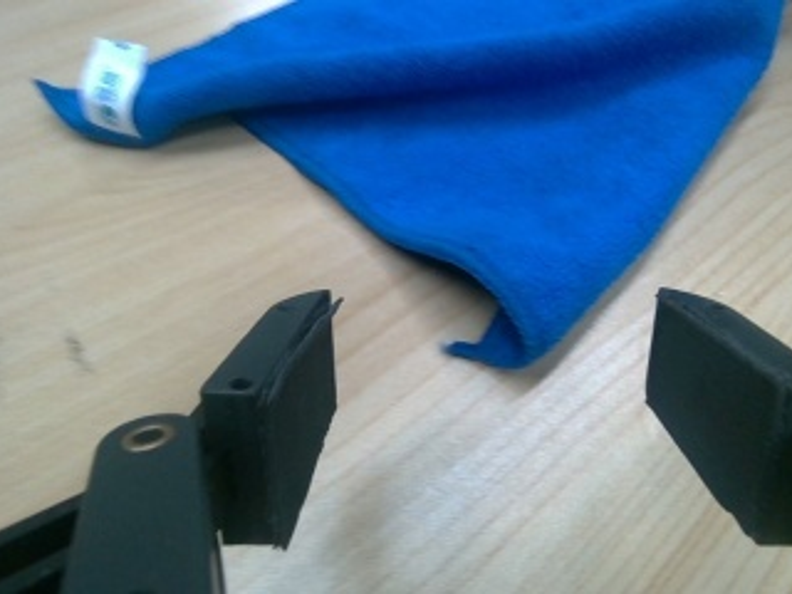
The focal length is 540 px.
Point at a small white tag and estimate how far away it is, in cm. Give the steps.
Pixel: (117, 63)
Edges: (106, 126), (117, 43)
Apparent size = sqrt((117 - 106)**2 + (126 - 43)**2) = 84 px
Real size ~ 3.1 cm
Depth = focal length * real size / apparent size = 540 * 3.1 / 84 = 19.9 cm
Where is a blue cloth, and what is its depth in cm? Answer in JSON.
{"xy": [506, 124], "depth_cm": 21.0}
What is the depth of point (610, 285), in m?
0.167
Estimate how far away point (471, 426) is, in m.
0.140
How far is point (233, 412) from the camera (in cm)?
6.7
